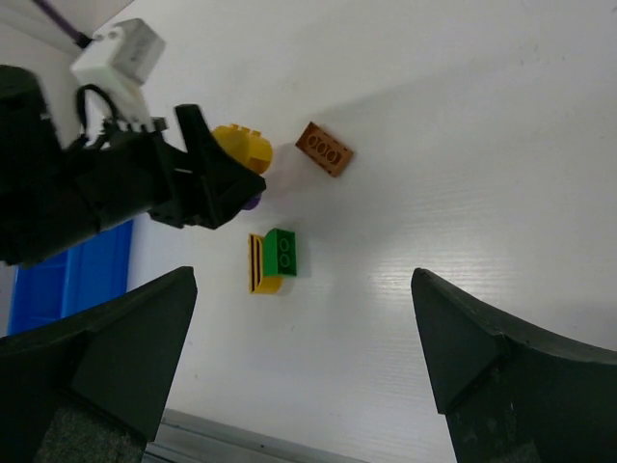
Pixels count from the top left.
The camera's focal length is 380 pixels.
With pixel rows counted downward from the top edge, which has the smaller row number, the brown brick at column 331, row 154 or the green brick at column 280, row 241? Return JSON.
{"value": "the brown brick"}
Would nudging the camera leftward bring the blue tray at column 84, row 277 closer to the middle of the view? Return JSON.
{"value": "yes"}
